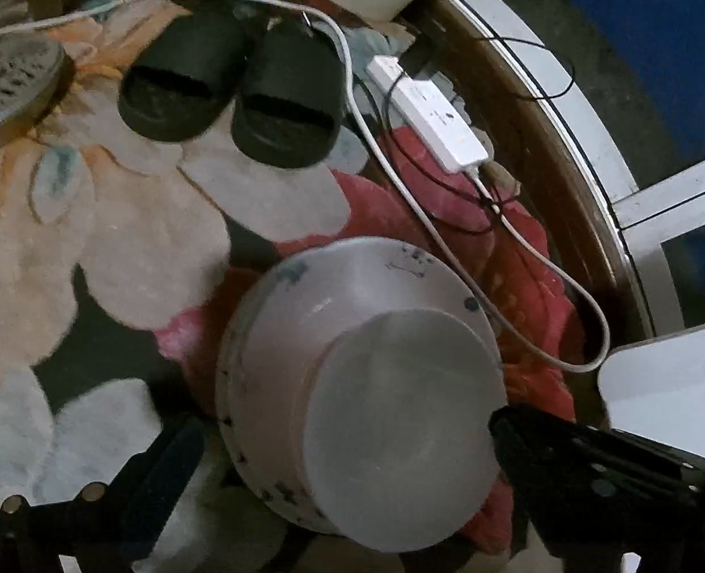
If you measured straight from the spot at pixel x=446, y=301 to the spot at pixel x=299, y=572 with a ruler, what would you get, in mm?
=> 225 mm
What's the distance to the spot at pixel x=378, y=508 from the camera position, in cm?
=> 12.3 cm
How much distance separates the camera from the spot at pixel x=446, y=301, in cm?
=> 25.1 cm
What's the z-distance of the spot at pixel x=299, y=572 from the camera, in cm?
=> 17.9 cm
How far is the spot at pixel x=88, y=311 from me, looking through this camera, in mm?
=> 175 mm
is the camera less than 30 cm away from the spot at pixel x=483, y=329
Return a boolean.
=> True
